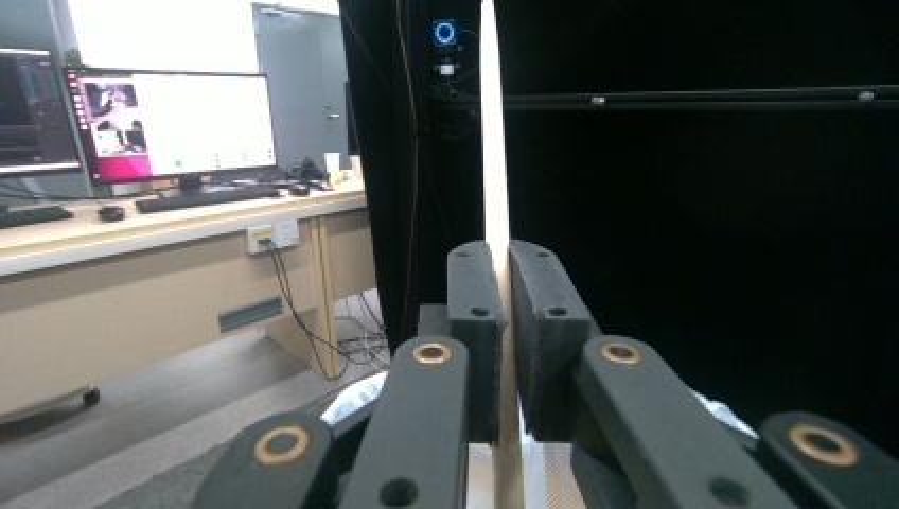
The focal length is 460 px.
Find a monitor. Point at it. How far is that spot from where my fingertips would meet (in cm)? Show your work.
Where the fingertips would meet: pixel (489, 285), depth ≈ 11.4 cm
Monitor: pixel (39, 149), depth ≈ 135.9 cm
Ahead = object depth − fingertip depth = 135.9 − 11.4 = 124.5 cm
Right of the fingertips ≈ -123.3 cm
Down from the fingertips ≈ -32.0 cm
Straight-line distance = √(ahead² + right² + down²) = √(124.5² + (-123.3)² + (-32.0)²) = 178.1 cm
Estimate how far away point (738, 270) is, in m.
0.997
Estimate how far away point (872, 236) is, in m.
0.835
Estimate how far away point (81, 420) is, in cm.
157.3
